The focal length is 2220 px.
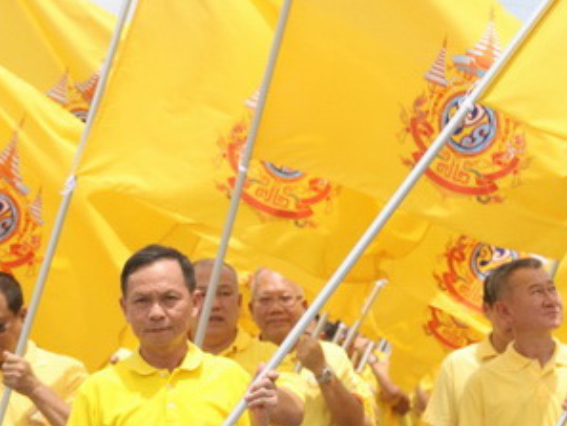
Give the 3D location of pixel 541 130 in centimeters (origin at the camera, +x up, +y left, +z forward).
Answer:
(27, -86, 741)

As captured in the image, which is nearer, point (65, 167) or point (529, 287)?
point (529, 287)

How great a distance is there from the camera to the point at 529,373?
7.70 meters

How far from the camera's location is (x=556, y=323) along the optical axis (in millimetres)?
7643

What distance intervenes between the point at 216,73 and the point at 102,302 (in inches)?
42.7

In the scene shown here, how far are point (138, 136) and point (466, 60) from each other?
157cm

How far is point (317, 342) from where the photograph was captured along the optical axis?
894cm

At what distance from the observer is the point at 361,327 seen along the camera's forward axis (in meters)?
14.3

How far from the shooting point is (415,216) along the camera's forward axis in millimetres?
9086

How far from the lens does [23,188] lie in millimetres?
9528

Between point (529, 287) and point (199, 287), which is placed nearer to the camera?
point (529, 287)

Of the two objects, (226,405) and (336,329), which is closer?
(226,405)

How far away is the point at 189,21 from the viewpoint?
9459mm

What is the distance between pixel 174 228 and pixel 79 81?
1.59 meters

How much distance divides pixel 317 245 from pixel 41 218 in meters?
1.19

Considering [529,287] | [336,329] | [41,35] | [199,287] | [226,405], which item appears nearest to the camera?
[226,405]

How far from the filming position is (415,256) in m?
11.0

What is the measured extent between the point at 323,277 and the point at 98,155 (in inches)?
44.4

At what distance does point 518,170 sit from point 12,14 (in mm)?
3989

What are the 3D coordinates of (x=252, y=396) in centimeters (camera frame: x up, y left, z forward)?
(-52, 9, 628)

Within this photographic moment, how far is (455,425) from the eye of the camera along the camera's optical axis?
25.7 feet

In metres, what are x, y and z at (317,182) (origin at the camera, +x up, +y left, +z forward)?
(0.13, -0.15, 9.42)

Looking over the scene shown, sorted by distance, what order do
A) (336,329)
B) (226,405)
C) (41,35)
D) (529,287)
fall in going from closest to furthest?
(226,405)
(529,287)
(41,35)
(336,329)
